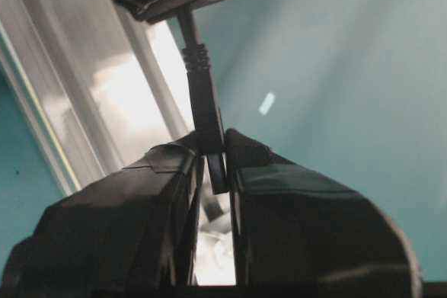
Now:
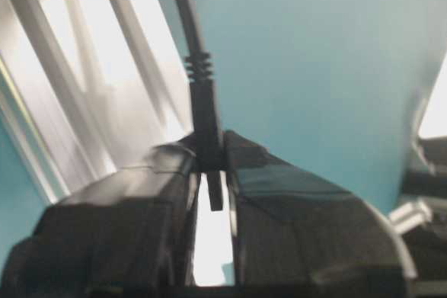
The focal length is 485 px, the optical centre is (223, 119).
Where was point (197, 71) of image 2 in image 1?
moved
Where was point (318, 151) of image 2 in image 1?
out of view
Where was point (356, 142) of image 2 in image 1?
out of view
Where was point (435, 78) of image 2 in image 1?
out of view
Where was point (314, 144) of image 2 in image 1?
out of view
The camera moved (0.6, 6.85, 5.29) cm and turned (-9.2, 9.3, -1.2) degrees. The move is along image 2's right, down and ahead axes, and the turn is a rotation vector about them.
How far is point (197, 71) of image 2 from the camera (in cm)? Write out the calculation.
In image 1: it moved, so can't triangulate
Depth by eye ≈ 15.0 cm
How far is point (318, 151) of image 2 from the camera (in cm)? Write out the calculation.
In image 1: out of view, so can't triangulate
Depth by eye ≈ 27.1 cm
